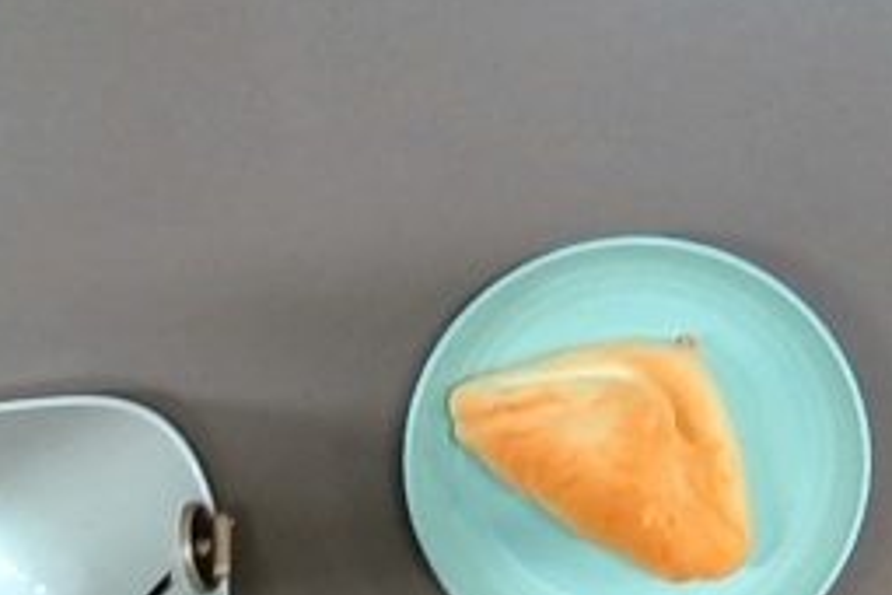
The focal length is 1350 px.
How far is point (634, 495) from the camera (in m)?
0.558
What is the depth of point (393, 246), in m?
0.584
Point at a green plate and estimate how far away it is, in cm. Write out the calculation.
Location: (543, 589)
Edges: (404, 462), (869, 462)
Apparent size = 869 − 404 = 465 px
Physical size ≈ 20.1 cm
Depth = focal length × physical size ÷ apparent size = 1350 × 20.1 ÷ 465 = 58.4 cm
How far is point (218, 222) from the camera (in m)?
0.584
